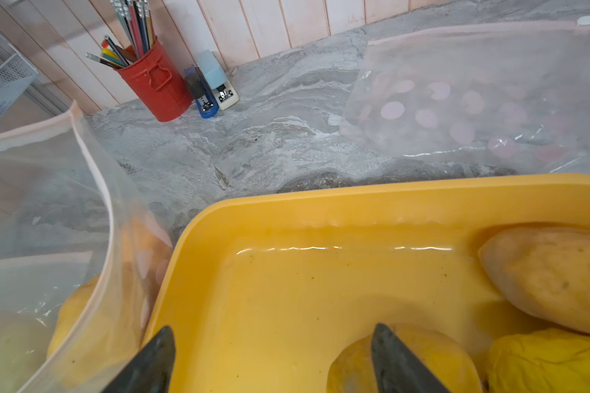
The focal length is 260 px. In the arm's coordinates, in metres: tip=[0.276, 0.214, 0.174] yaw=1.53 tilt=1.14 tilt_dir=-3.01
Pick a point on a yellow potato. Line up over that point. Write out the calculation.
Yellow potato: at (353, 382)
Where the gripper would land: (335, 370)
Offset right in the picture ≈ 0.012 m
Offset up in the picture ≈ -0.008 m
Picture right, in the arm's axes = (cos(yaw), sin(yaw)) = (cos(1.53), sin(1.53)) = (0.041, 0.999)
Picture up, in the arm's axes = (-sin(yaw), cos(yaw)) = (-0.999, 0.041)
Move = offset right · picture right + offset up · picture up = 0.012 · (0.041, 0.999) + (-0.008) · (-0.999, 0.041) = (0.008, 0.012) m
New position = tip + move = (0.276, 0.214) + (0.008, 0.012) = (0.284, 0.226) m
Distance to move = √(0.008² + 0.012²) = 0.014 m
Lined up to begin with (within 0.02 m)? 0.014 < 0.02, so yes
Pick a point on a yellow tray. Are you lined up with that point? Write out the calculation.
Yellow tray: at (401, 200)
Where the gripper would land: (335, 370)
Offset right in the picture ≈ 0.072 m
Offset up in the picture ≈ 0.110 m
Picture right, in the arm's axes = (cos(yaw), sin(yaw)) = (cos(1.53), sin(1.53)) = (0.041, 0.999)
Picture up, in the arm's axes = (-sin(yaw), cos(yaw)) = (-0.999, 0.041)
Move = offset right · picture right + offset up · picture up = 0.072 · (0.041, 0.999) + 0.110 · (-0.999, 0.041) = (-0.107, 0.076) m
New position = tip + move = (0.276, 0.214) + (-0.107, 0.076) = (0.169, 0.290) m
Distance to move = √((-0.107)² + 0.076²) = 0.131 m
Lined up (within 0.02 m)? 0.131 ≥ 0.02, so no
